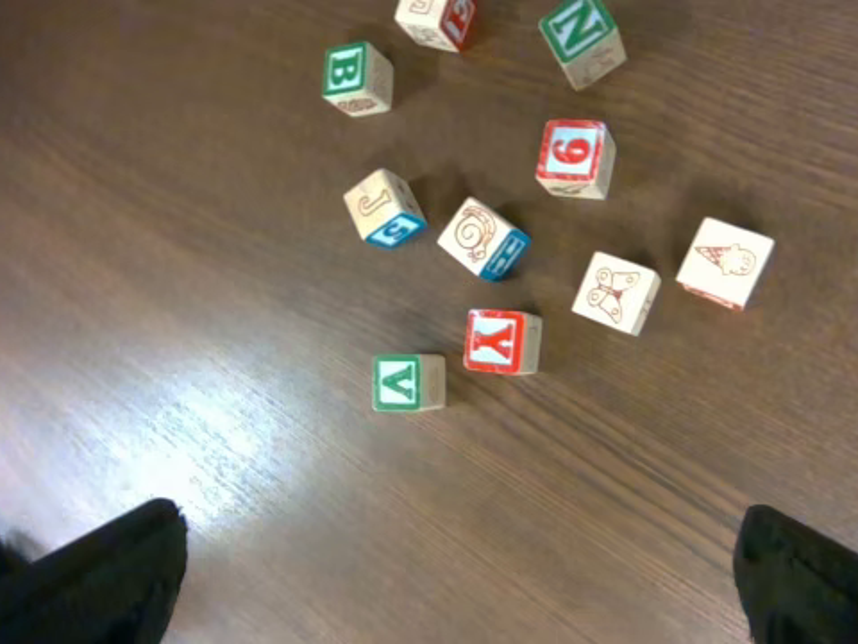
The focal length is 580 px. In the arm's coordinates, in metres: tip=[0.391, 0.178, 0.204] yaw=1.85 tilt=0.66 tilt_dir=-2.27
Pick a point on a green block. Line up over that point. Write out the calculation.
Green block: pixel (576, 27)
Spot straight below the gripper: (630, 433)
Error right in the picture ≈ -0.016 m
Error up in the picture ≈ 0.199 m
Picture right, in the arm's axes = (cos(yaw), sin(yaw)) = (cos(1.85), sin(1.85)) = (-0.276, 0.961)
Picture up, in the arm's axes = (-sin(yaw), cos(yaw)) = (-0.961, -0.276)
Move = error right * picture right + error up * picture up = -0.016 * (-0.276, 0.961) + 0.199 * (-0.961, -0.276) = (-0.187, -0.070) m
Target = tip + move = (0.391, 0.178) + (-0.187, -0.070) = (0.204, 0.108) m
Distance to move = sqrt((-0.187)^2 + (-0.070)^2) = 0.200 m
Lined up before the move (within 0.02 m)? 0.200 >= 0.02, so no
